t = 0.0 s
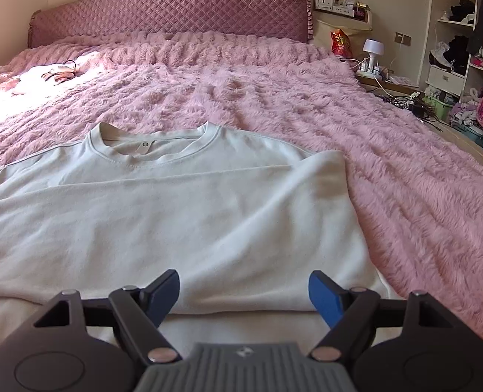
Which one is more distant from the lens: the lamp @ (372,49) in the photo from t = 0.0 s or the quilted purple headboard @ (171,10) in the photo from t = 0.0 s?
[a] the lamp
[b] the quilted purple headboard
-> [b] the quilted purple headboard
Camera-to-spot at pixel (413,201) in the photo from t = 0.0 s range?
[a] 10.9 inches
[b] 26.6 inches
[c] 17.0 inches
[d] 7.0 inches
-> [a] 10.9 inches
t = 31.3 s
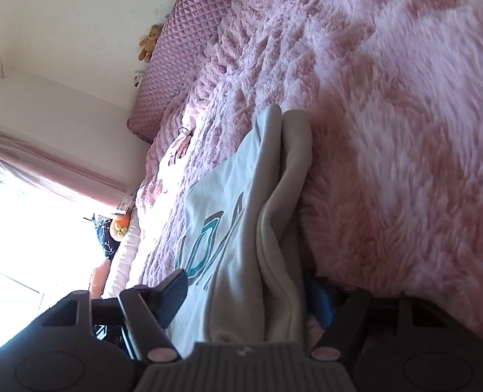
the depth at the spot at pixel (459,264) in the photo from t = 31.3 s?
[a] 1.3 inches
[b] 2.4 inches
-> [b] 2.4 inches
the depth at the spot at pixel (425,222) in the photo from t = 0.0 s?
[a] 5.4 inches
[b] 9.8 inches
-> [b] 9.8 inches
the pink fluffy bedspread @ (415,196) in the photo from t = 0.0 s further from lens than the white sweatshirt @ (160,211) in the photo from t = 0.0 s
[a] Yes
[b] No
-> [a] Yes
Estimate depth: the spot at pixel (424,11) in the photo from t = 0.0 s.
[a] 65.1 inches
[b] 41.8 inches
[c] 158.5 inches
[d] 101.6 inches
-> [a] 65.1 inches
